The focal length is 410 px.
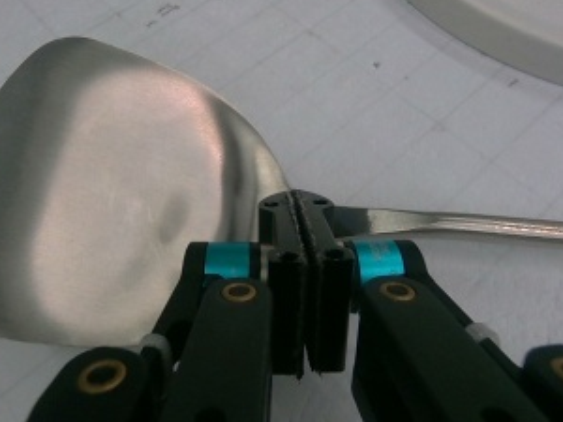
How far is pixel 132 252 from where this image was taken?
0.094 m

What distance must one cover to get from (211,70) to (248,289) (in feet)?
0.323

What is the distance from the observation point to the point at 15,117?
4.61 inches

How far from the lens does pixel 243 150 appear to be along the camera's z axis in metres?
0.109

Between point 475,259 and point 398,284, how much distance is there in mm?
54

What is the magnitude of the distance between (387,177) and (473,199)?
0.082ft

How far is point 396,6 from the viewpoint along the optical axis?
15.8 centimetres

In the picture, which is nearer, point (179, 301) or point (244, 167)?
point (179, 301)

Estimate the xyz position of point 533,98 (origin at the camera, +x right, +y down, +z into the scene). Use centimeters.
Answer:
(8.2, -3.7, 13.8)

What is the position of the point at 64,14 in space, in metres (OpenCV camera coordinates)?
(-0.086, -0.079, 0.155)

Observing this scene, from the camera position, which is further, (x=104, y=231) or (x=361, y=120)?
(x=361, y=120)

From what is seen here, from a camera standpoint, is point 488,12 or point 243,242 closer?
point 243,242

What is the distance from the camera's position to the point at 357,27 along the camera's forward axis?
152 millimetres

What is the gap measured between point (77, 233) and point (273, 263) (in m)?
0.057

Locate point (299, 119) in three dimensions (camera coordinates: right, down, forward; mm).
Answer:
(6, -30, 133)

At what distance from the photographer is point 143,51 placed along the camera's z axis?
14.6 centimetres

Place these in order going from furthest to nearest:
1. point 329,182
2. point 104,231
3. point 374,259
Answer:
point 329,182, point 104,231, point 374,259

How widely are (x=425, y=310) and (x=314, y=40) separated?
0.377 ft

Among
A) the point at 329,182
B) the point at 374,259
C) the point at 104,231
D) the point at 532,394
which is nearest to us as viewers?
the point at 532,394

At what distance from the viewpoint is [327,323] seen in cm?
7.6

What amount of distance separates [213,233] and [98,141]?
0.043m

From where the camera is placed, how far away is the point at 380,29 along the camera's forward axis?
152 mm

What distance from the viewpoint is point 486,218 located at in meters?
0.119
